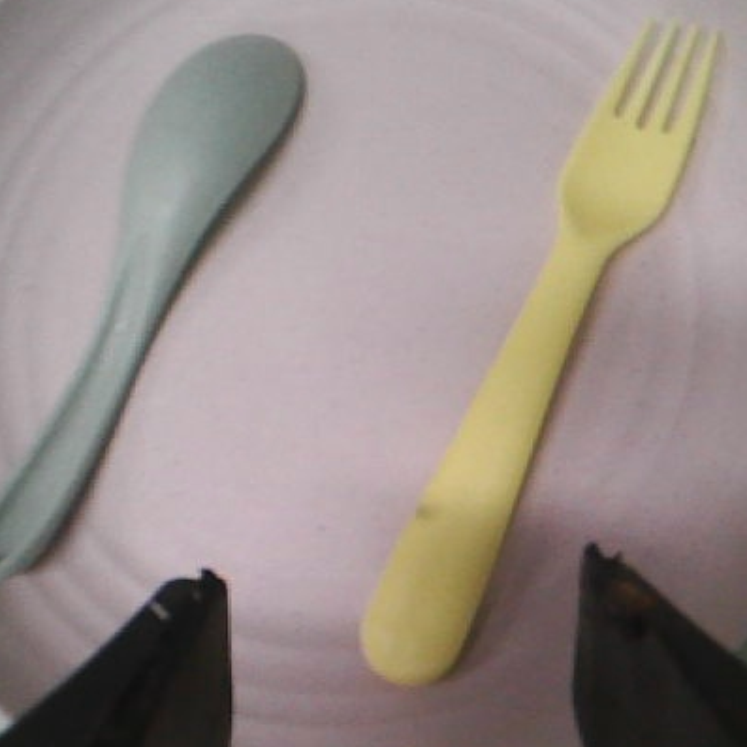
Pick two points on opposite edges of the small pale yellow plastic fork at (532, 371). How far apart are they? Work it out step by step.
Real size ≈ 16.0 cm
Endpoints: (394, 682), (685, 30)
Size in the image = √((685 - 394)² + (682 - 30)²) = 714 px
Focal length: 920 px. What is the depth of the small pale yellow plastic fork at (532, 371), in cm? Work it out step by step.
Distance from the camera = focal length · real size / size in the image = 920 · 16.0 / 714 = 20.6 cm
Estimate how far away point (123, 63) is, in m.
0.241
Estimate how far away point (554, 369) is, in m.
0.206
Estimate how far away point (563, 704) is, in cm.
17.8
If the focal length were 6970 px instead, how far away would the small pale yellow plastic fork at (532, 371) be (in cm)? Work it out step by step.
Distance from the camera = focal length · real size / size in the image = 6970 · 16.0 / 714 = 156.2 cm
